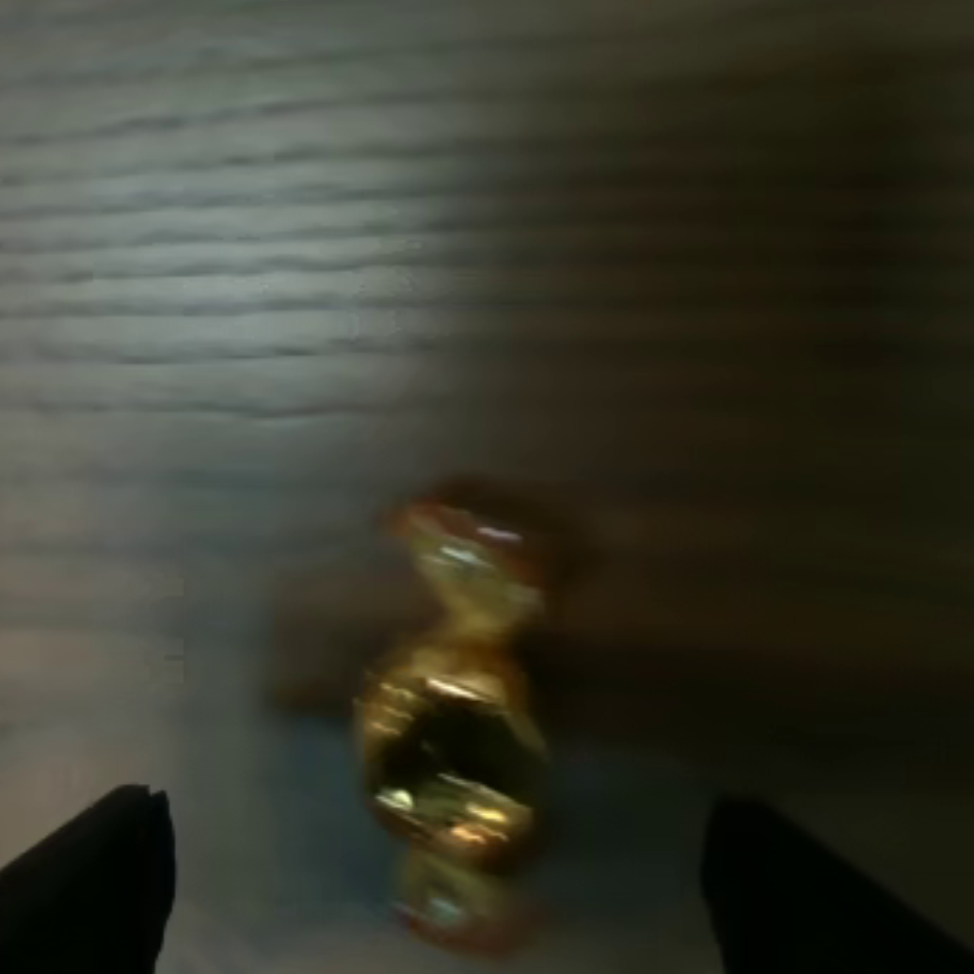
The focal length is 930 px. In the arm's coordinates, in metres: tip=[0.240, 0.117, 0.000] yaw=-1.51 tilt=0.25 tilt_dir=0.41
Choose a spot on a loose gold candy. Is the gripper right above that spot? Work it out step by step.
Loose gold candy: at (453, 735)
Where the gripper would land: (457, 766)
Error right in the picture ~ -0.001 m
Error up in the picture ~ 0.003 m
Picture right, in the arm's axes = (cos(yaw), sin(yaw)) = (cos(-1.51), sin(-1.51)) = (0.061, -0.998)
Picture up, in the arm's axes = (-sin(yaw), cos(yaw)) = (0.998, 0.061)
Move = error right * picture right + error up * picture up = -0.001 * (0.061, -0.998) + 0.003 * (0.998, 0.061) = (0.003, 0.001) m
Target = tip + move = (0.240, 0.117) + (0.003, 0.001) = (0.243, 0.118) m
Distance to move = sqrt(0.003**2 + 0.001**2) = 0.003 m
Lined up (within 0.02 m)? 0.003 < 0.02, so yes
